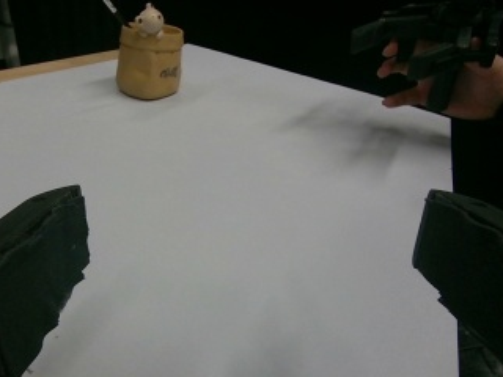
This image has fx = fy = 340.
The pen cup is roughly 3 inches across.
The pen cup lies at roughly 16 inches from the camera.
